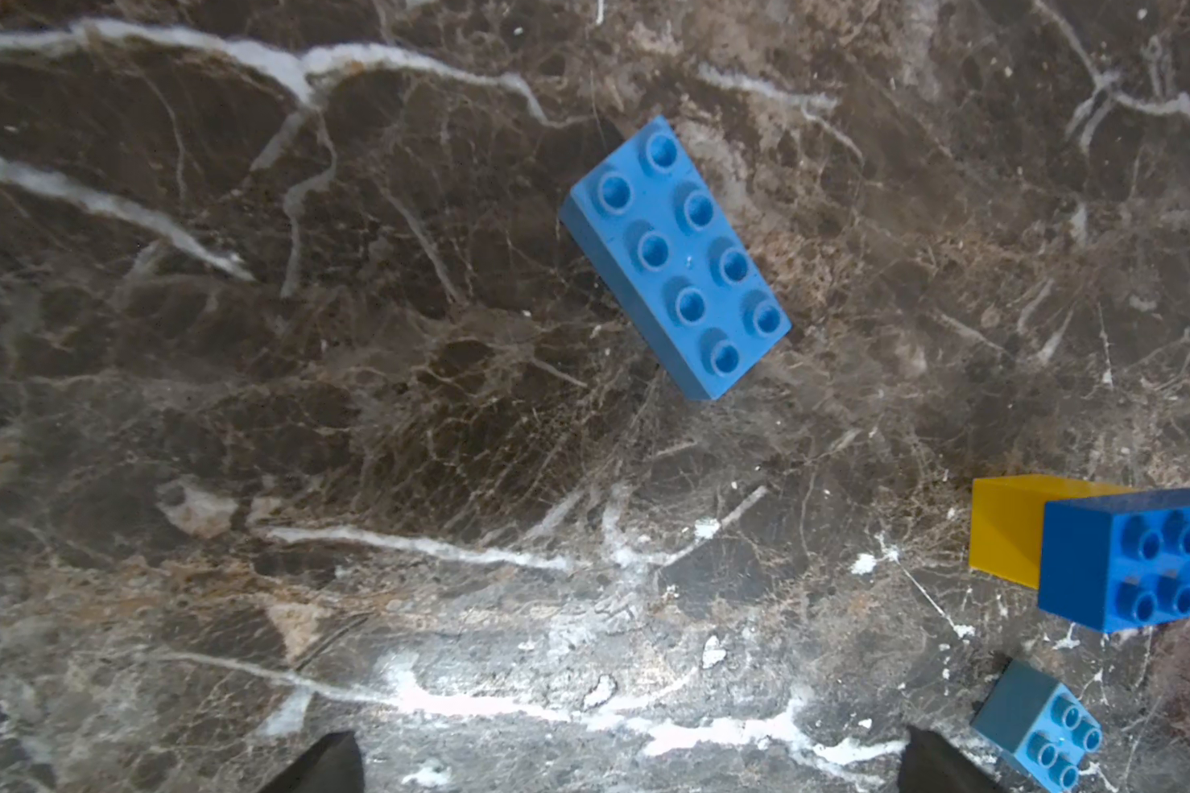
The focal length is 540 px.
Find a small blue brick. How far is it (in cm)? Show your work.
Location: (643, 218)
Edge pixels: (605, 159), (750, 366)
Apparent size = sqrt((750 - 605)^2 + (366 - 159)^2) = 253 px
Real size: about 6.2 cm
Depth = focal length * real size / apparent size = 540 * 6.2 / 253 = 13.2 cm
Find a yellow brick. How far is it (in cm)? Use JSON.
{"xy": [1008, 500], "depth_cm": 18.9}
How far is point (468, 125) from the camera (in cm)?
14.3
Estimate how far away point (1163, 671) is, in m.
0.248
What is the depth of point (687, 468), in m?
0.171
